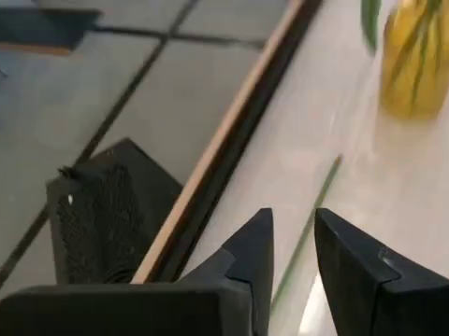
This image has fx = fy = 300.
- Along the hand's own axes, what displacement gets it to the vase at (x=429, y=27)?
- I'd say 11.3 centimeters right, 8.0 centimeters up and 15.4 centimeters forward.
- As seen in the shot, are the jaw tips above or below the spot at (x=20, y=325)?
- In the shot, the jaw tips are above the spot at (x=20, y=325).
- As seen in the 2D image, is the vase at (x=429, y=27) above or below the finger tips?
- The vase at (x=429, y=27) appears above the finger tips in the 2D image.
